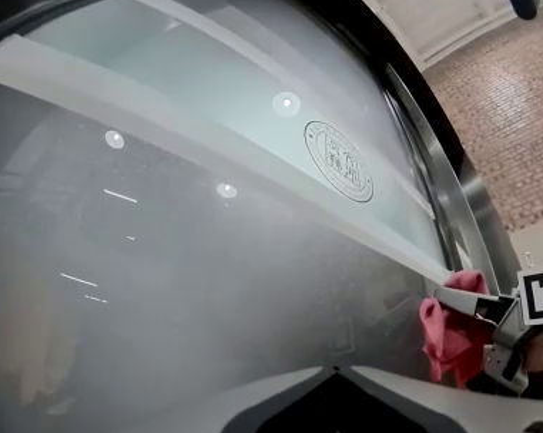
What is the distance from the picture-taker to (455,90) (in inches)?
86.14

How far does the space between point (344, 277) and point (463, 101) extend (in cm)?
336.9

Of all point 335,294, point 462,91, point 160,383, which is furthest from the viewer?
point 462,91

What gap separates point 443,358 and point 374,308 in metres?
0.148

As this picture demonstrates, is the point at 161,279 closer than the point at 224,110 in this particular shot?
Yes

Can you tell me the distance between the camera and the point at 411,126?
0.612 metres

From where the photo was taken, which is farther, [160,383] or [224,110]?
[224,110]

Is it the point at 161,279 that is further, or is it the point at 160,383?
the point at 161,279

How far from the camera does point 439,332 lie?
19.4cm

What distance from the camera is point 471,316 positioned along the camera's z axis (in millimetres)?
171

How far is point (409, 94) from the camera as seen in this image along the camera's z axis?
2.201ft

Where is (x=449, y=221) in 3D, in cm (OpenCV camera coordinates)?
(39.2, -0.7, 38.0)

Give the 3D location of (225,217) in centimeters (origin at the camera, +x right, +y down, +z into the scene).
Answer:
(-3.0, 0.0, 14.5)

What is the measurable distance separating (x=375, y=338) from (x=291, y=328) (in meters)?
0.102

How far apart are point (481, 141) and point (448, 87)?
1.296 meters

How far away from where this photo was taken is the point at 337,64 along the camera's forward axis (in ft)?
1.759

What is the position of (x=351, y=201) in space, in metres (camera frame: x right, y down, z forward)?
(0.092, -0.020, 0.243)

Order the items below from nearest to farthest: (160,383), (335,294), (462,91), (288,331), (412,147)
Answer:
(160,383) → (288,331) → (335,294) → (412,147) → (462,91)

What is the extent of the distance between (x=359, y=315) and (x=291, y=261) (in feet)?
0.286

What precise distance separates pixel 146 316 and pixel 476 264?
19.39 inches

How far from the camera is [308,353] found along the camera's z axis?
0.129 meters

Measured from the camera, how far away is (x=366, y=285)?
0.192 metres

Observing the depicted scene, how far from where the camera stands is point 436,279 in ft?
0.982
